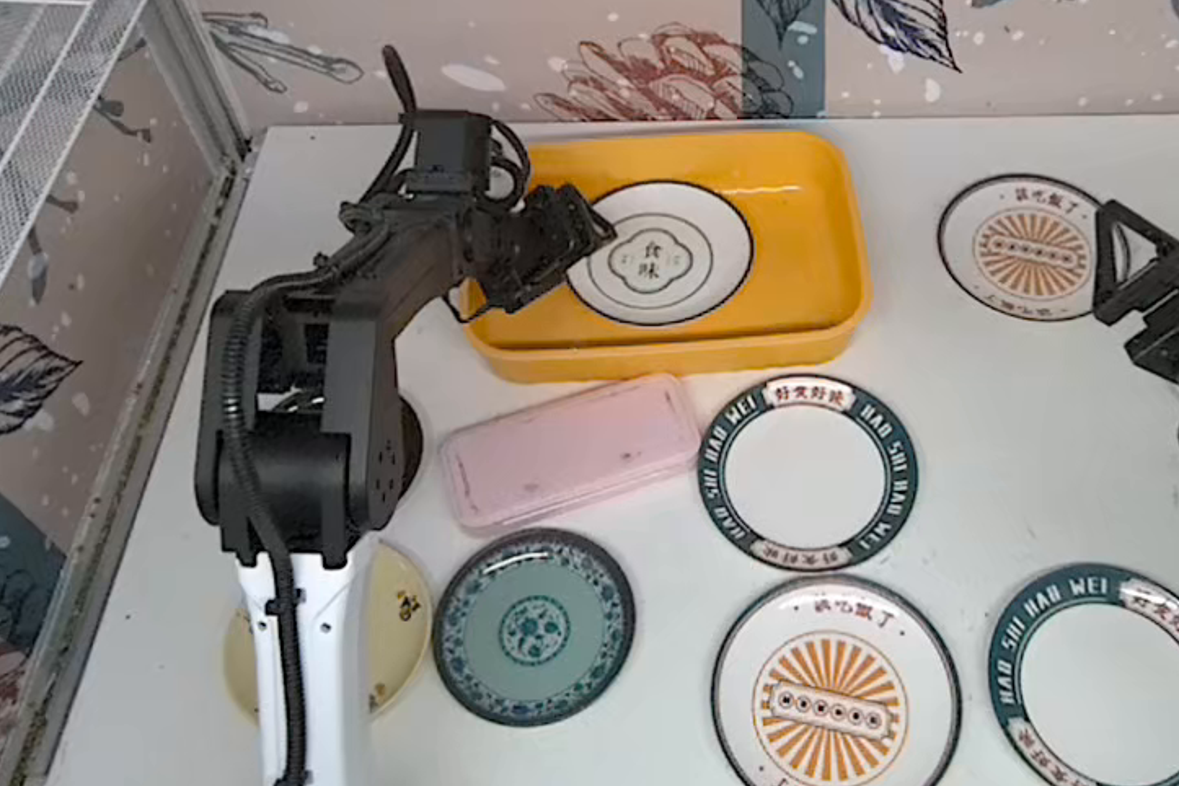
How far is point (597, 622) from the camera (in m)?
0.89
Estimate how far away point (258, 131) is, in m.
1.25
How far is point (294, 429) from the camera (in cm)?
62.0
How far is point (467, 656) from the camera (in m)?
0.88
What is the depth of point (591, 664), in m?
0.87
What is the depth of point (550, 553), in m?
0.92
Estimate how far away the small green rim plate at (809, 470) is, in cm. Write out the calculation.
Opposite edges: (698, 470), (920, 470)
Physical size ≈ 18.1 cm
Size in the image = 920 - 698 = 222 px
Focal length ≈ 1190 px
Distance from the camera = focal length · physical size / size in the image = 1190 · 18.1 / 222 = 97.0 cm
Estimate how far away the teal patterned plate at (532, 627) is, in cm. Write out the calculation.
Opposite edges: (429, 627), (635, 627)
Physical size ≈ 15.4 cm
Size in the image = 635 - 429 = 206 px
Distance from the camera = focal length · physical size / size in the image = 1190 · 15.4 / 206 = 89.0 cm
